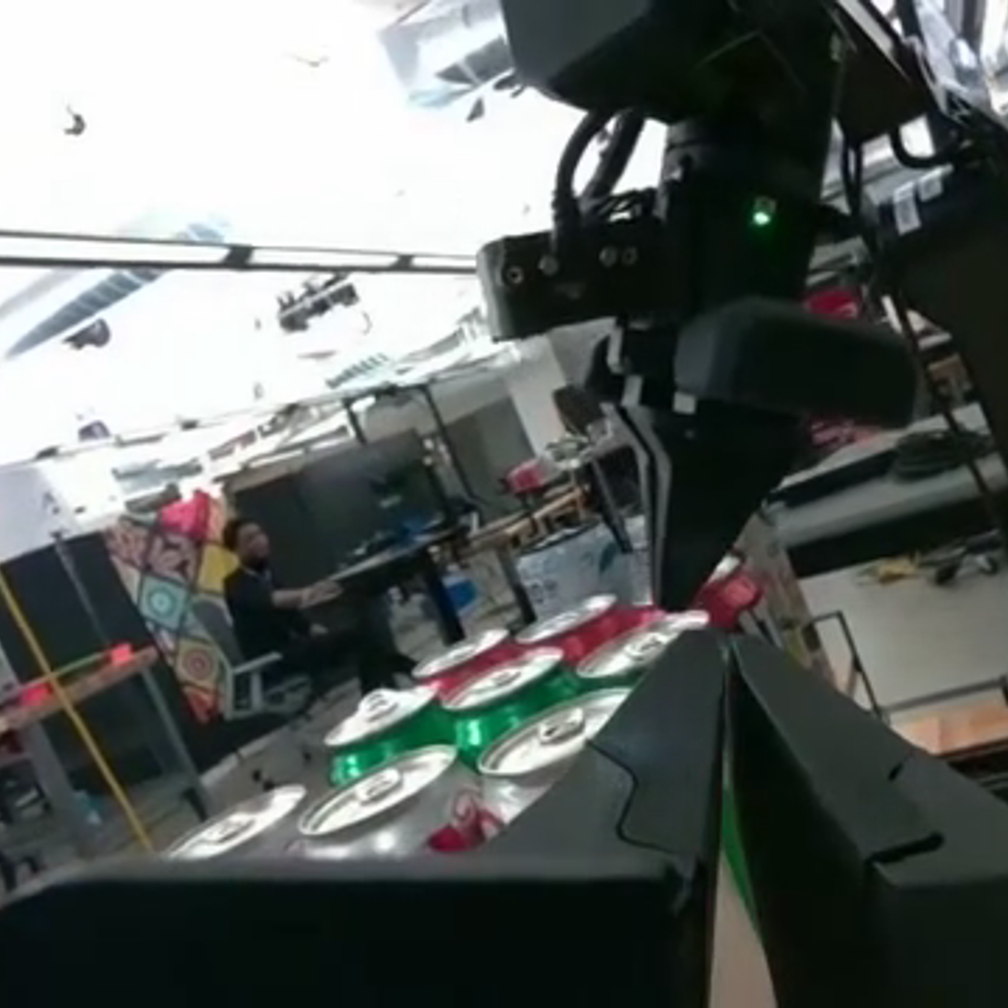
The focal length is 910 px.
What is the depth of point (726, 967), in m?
0.273
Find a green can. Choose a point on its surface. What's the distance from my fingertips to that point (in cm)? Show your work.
Where the fingertips would meet: pixel (725, 671), depth ≈ 11.0 cm
Green can: pixel (399, 723), depth ≈ 37.9 cm
Forward = object depth - fingertip depth = 37.9 - 11.0 = 26.9 cm
Right of the fingertips ≈ -11.1 cm
Down from the fingertips ≈ 6.9 cm
Straight-line distance = √(forward² + right² + down²) = √(26.9² + (-11.1)² + 6.9²) = 29.9 cm
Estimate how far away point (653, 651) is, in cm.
32.8
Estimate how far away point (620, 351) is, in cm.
32.0
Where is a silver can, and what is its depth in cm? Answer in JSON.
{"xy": [404, 813], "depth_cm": 27.3}
